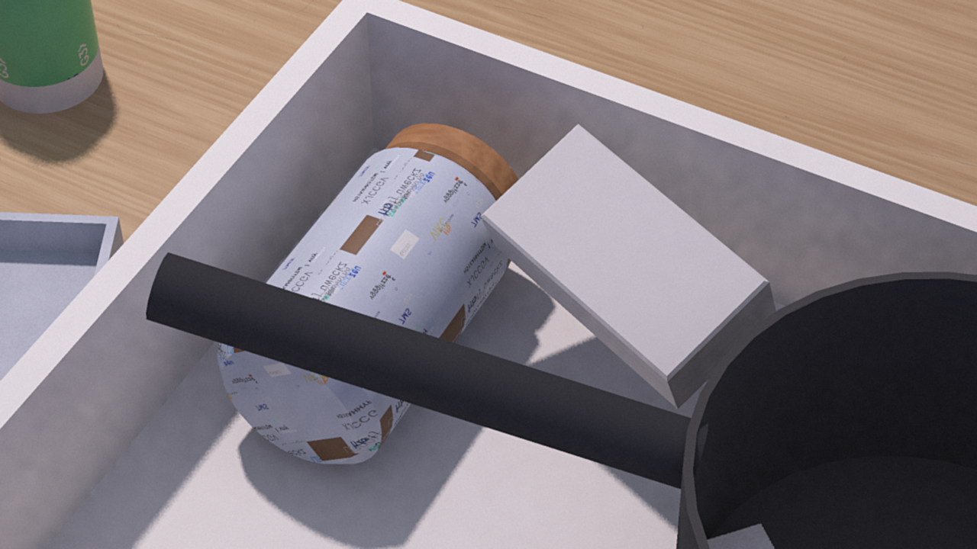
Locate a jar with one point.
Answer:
[385, 269]

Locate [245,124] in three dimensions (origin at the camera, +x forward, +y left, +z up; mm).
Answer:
(722, 87, 54)

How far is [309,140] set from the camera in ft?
2.490

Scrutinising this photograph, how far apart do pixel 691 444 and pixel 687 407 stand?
0.131 metres

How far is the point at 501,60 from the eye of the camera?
0.746 metres

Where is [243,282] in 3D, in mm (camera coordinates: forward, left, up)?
(606, 74, -2)

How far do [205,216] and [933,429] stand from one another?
0.867ft

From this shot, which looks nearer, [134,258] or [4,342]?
[134,258]

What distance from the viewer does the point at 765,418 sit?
0.667m

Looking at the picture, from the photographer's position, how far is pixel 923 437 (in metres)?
0.700

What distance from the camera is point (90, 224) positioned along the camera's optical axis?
2.511 ft

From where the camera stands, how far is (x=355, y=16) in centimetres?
76.2

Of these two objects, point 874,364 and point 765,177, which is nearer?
point 874,364

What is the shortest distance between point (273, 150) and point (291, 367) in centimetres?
10.3

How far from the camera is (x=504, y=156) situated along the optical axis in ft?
2.565

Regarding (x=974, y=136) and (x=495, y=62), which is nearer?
(x=495, y=62)

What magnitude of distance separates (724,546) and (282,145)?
222 millimetres

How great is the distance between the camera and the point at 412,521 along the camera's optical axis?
0.694m
